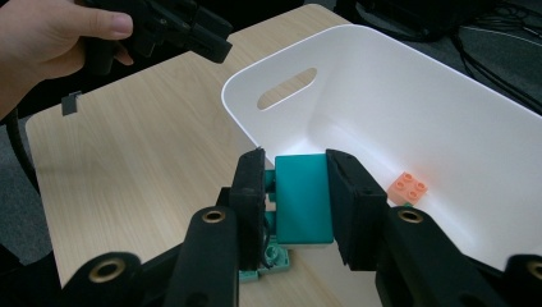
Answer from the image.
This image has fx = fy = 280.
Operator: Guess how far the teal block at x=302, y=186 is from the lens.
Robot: 9.5 centimeters
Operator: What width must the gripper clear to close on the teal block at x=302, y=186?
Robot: 1.8 centimeters
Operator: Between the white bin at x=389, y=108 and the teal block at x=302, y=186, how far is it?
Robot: 26.2 centimeters
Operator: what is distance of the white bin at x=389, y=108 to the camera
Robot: 31.7 centimeters
